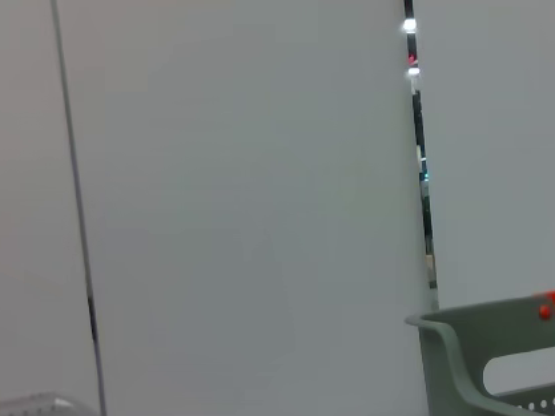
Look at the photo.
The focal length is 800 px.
The distance between the lens and the spot at (514, 372) is eighty-two centimetres.
A string stretched from the spot at (252, 69) to the spot at (514, 372) would measure forty-two centimetres.
Judging by eye, the spot at (132, 408) is eighty-two centimetres from the camera.
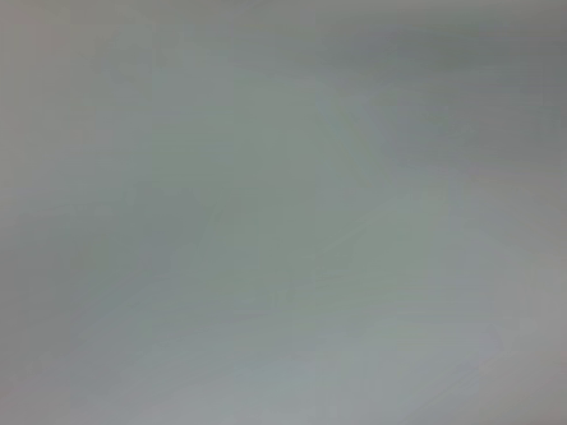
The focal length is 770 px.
The distance between the lens and the spot at (63, 301) is twenty-two centimetres.
A string stretched from the spot at (430, 373) to the spot at (63, 301) would measure ten centimetres.
Judging by eye, the spot at (344, 54) is twenty-four centimetres from the camera.
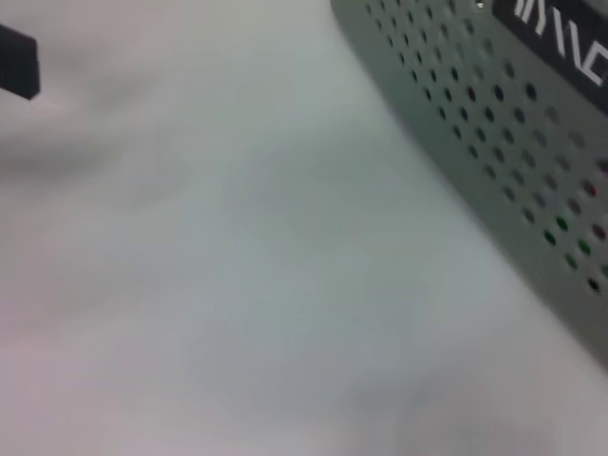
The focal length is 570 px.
The distance between the lens and the spot at (263, 338) is twenty-two centimetres.
A string stretched from the spot at (263, 338) to the spot at (85, 139) would measure thirteen centimetres.
Judging by eye, the spot at (85, 139) is twenty-seven centimetres from the camera.
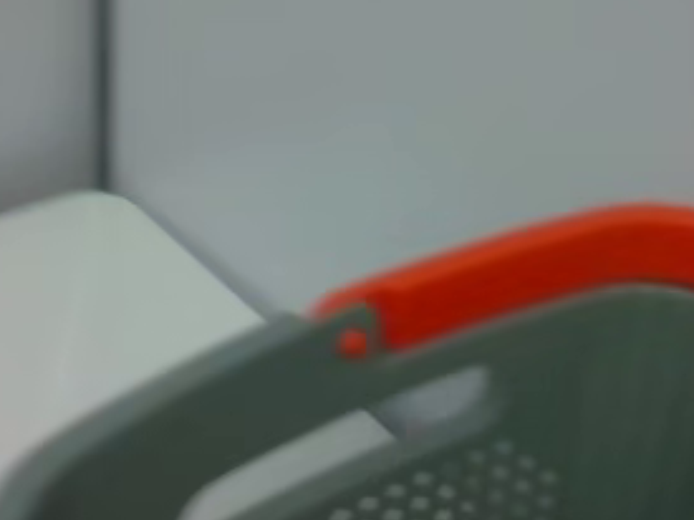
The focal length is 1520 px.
The distance between the lens and the spot at (248, 430) is forty-one centimetres.
A string stretched from the spot at (241, 374) to the spot at (59, 448) would measure five centimetres.
Judging by eye, the spot at (198, 3) is seventy-one centimetres from the camera.
